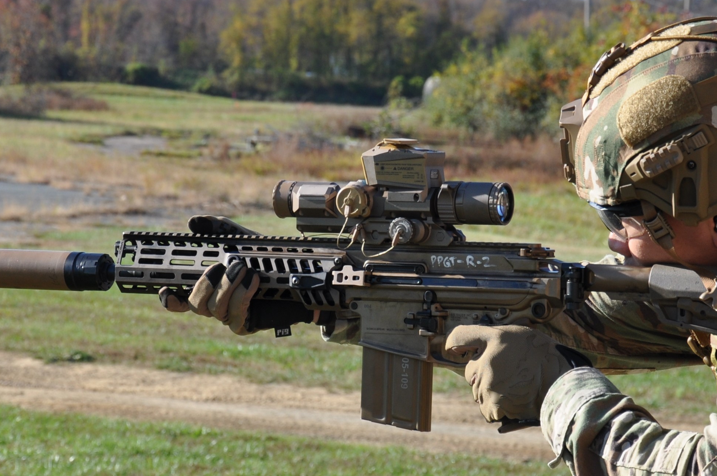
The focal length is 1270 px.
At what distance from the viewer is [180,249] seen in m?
4.63

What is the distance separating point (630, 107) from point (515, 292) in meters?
1.21

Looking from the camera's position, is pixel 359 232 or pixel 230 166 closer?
pixel 359 232

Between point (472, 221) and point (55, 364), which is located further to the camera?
point (55, 364)

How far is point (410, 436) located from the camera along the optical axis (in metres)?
13.3

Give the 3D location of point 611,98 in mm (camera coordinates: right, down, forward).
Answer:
(591, -325, 2993)

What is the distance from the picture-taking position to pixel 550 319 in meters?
3.95

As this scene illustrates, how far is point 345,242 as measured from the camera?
438 centimetres

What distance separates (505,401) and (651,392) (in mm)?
12805

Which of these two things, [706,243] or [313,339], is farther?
[313,339]

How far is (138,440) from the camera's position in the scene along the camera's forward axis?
11.9 meters

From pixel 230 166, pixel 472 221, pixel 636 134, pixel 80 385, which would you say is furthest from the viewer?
pixel 230 166

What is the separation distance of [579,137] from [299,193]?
1.50 metres

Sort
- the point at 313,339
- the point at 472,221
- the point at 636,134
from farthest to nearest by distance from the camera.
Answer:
the point at 313,339 > the point at 472,221 > the point at 636,134

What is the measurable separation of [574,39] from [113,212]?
26.1 meters

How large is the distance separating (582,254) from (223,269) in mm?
25005

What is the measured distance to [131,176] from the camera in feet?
127

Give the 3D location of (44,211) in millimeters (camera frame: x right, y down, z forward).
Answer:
(-7265, -610, 29435)

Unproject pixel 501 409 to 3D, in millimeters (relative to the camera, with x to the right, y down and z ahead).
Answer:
(356, 428, 3142)

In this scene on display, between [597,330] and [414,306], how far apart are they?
0.61m

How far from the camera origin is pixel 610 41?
4944cm

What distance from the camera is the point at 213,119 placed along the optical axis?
75920 mm

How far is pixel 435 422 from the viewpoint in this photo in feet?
45.1
